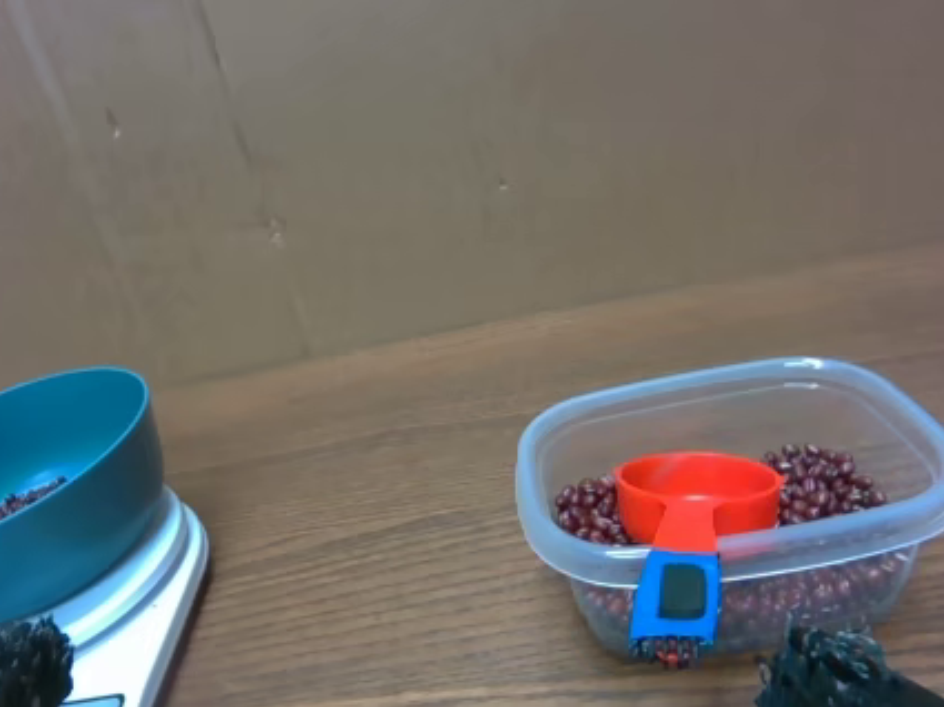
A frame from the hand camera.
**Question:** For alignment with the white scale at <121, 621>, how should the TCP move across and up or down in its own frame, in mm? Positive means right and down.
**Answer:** [-149, 174]

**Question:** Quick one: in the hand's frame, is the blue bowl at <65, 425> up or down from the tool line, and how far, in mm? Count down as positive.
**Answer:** 130

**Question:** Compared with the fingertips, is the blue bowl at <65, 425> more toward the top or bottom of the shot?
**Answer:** top

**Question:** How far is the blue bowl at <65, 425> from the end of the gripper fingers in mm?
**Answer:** 416

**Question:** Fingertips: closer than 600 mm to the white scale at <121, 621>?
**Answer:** yep

